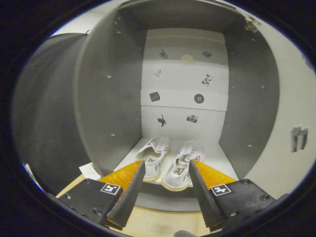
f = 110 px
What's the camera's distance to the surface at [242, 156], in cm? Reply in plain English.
The surface at [242, 156] appears at a camera distance of 20.5 cm.

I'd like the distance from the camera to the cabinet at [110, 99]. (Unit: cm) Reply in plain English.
The cabinet at [110, 99] lies at roughly 24.3 cm from the camera.

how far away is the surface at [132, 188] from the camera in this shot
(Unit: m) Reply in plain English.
The surface at [132, 188] has a depth from the camera of 0.081 m.

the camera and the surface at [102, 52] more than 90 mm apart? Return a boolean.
True

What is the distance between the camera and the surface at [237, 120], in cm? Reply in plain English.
The surface at [237, 120] has a depth from the camera of 27.2 cm.

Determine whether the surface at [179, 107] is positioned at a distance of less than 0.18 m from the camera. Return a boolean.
False

